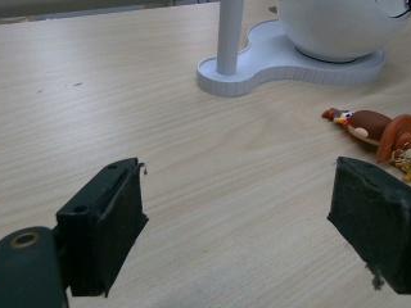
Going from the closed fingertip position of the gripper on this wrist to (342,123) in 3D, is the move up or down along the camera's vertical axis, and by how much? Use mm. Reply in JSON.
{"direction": "up", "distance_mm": 31}

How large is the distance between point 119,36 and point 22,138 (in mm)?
205

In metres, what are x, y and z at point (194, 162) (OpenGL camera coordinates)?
(-0.007, -0.006, -0.195)

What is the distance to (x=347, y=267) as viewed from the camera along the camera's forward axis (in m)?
0.144

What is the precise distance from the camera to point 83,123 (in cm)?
22.5

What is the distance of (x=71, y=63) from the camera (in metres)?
0.301

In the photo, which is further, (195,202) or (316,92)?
(316,92)

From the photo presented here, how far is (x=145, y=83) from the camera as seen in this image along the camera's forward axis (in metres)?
0.273

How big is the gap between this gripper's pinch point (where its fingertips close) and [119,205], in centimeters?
5.2

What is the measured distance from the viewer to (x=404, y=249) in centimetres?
6.5

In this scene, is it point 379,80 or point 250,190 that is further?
point 379,80

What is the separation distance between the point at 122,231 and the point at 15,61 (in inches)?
12.02

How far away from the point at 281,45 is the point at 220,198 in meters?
0.227

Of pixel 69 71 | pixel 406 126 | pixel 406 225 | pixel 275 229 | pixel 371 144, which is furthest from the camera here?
pixel 69 71

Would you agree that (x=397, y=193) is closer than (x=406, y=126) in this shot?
Yes

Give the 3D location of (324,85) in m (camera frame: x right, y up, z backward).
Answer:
(0.125, 0.072, -0.287)

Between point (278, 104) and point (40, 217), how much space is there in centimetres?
20.3

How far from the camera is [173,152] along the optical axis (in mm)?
202

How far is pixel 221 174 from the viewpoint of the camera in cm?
18.7

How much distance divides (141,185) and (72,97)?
0.127 metres

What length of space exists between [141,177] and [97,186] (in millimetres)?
109

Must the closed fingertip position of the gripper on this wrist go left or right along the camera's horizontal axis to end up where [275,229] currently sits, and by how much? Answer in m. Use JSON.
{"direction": "right", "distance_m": 0.026}

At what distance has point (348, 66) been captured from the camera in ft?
0.949

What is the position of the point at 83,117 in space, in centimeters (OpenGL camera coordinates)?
(-9.9, 3.0, -23.1)

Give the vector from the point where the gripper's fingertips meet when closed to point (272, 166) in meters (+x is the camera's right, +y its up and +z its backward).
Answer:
(0.033, -0.002, -0.083)

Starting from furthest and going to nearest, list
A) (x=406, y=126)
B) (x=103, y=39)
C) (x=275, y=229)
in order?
1. (x=103, y=39)
2. (x=406, y=126)
3. (x=275, y=229)

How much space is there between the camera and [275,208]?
0.170 meters
